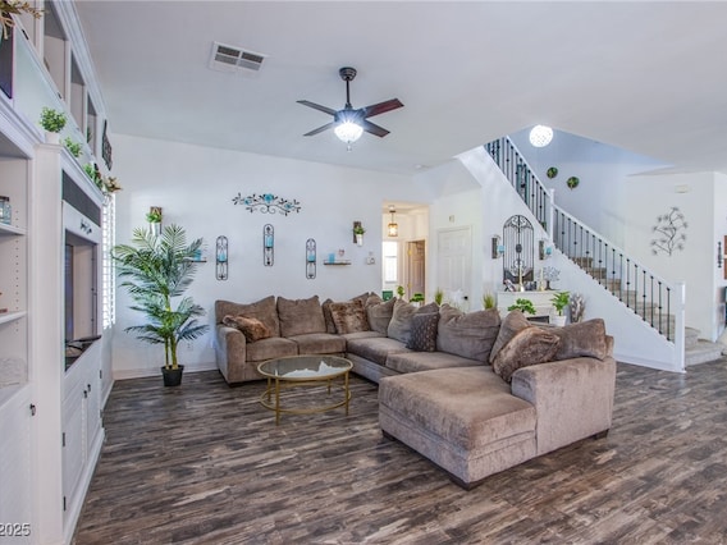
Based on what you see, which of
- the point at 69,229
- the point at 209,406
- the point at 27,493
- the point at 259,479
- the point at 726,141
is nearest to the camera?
the point at 27,493

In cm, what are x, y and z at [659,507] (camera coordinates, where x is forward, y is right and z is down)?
(236, 170, 135)

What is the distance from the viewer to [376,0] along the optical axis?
257 cm

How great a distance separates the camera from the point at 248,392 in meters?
4.63

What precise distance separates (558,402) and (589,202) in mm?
6573

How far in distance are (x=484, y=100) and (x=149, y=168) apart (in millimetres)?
4251

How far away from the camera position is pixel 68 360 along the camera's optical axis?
230 centimetres

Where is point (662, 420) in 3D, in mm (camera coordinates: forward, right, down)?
(3693, 2695, 1333)

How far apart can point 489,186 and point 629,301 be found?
3093 mm

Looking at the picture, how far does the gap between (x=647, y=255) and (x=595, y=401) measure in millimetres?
5671

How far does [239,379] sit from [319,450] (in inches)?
78.5

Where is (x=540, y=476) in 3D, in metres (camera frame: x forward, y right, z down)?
(2.70, 1.17, 1.34)

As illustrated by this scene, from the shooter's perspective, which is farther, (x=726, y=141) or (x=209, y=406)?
(x=726, y=141)

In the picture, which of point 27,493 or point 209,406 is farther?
point 209,406

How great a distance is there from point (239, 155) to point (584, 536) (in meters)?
5.74

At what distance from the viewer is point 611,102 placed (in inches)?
161

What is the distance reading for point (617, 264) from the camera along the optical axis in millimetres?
7585

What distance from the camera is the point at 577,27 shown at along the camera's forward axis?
9.27 feet

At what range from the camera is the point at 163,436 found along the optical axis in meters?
3.38

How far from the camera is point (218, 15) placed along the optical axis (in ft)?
9.09

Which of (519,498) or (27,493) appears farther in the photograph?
(519,498)

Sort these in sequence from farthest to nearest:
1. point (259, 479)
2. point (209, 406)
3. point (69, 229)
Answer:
point (209, 406) → point (259, 479) → point (69, 229)

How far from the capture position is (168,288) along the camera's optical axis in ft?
16.3
